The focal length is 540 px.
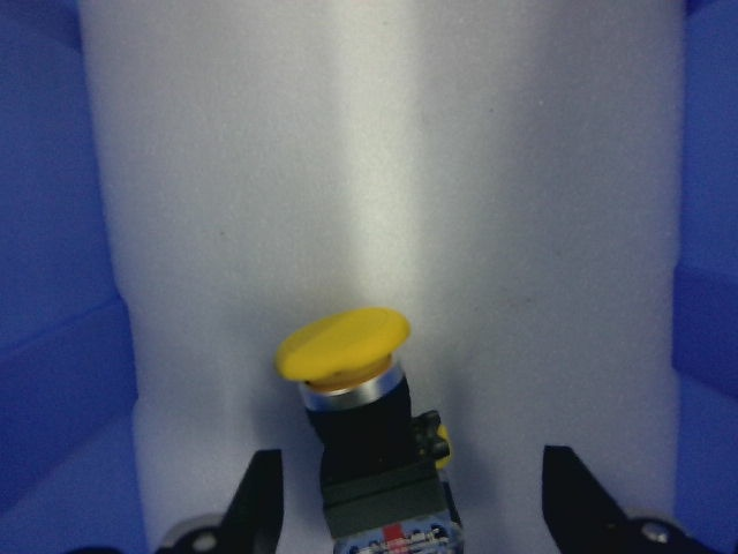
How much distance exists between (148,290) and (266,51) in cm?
8.0

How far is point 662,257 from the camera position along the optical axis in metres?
0.167

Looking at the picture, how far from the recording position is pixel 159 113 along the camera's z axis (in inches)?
6.23

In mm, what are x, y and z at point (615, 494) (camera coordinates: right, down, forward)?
(82, 73, 179)

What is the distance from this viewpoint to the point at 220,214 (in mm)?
163

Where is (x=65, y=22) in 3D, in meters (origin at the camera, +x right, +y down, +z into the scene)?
(-0.083, -0.069, 0.145)

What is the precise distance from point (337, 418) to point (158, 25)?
0.123 m

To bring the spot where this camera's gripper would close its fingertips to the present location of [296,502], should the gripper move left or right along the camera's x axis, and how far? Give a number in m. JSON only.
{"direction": "left", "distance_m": 0.036}

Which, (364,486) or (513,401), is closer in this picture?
(364,486)

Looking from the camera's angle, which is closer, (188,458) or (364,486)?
(364,486)

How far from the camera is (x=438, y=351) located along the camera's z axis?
0.172 m

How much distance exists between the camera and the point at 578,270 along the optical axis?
16.9cm

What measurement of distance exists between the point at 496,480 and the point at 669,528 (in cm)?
7.5

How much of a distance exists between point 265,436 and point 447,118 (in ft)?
0.378

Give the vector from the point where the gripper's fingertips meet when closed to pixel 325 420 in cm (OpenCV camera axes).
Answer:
(-2.4, -1.9, -1.6)

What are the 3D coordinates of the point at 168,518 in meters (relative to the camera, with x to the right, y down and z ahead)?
(-0.067, 0.080, 0.178)

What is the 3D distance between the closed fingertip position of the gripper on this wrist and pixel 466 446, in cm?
2.6

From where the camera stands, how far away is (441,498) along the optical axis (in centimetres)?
14.5

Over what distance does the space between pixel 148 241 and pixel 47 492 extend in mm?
72

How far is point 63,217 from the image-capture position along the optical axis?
0.141 meters

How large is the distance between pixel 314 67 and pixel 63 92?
6.8 centimetres

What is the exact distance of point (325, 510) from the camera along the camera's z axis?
144 mm

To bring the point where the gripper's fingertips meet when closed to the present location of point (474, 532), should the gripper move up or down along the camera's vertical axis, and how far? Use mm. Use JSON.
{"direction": "down", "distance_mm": 29}

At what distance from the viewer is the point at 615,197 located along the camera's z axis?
16.5 centimetres
